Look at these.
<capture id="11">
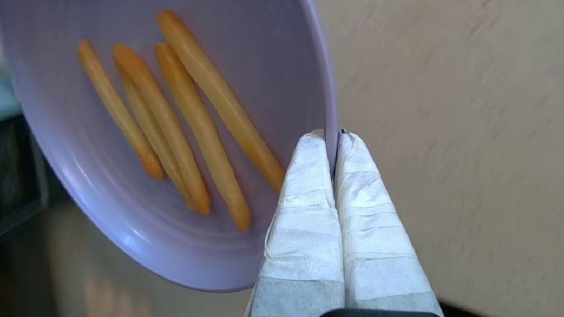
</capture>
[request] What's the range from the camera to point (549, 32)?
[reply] Close to 198 millimeters.
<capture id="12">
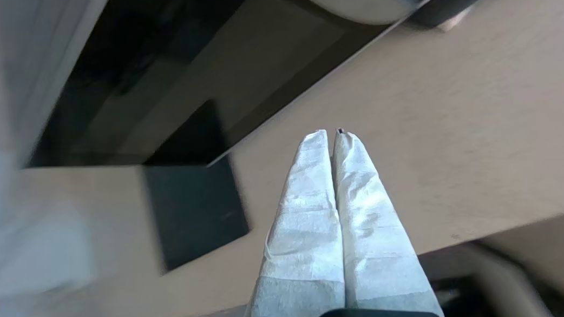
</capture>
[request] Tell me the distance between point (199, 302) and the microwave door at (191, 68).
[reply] I'd say 491 millimeters.
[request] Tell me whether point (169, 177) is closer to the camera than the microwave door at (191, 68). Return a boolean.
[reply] false
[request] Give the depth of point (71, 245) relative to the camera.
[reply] I'd say 1098 millimeters.
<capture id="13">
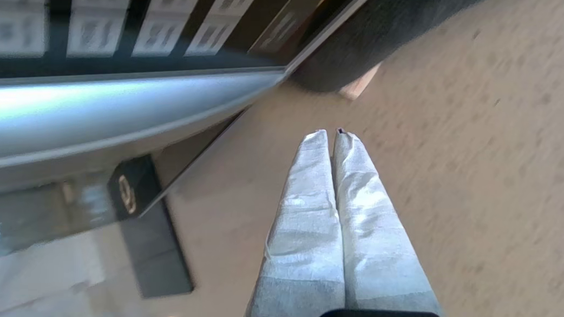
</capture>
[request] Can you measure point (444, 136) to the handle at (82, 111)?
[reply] 152 millimeters
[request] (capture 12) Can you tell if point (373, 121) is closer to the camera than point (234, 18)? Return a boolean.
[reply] false
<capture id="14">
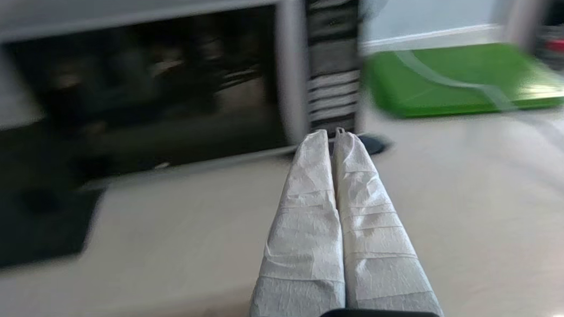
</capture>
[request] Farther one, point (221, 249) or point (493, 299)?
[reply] Point (221, 249) is farther.
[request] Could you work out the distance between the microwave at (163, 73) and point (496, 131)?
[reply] About 604 millimeters apart.
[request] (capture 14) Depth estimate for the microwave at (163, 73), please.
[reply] It's about 490 millimeters away.
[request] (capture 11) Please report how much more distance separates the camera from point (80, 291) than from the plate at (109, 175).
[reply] 218 millimeters behind.
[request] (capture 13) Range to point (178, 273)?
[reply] That's 466 millimeters.
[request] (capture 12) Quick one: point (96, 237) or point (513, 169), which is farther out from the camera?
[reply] Point (96, 237) is further away.
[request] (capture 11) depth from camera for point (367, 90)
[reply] Its depth is about 242 millimeters.
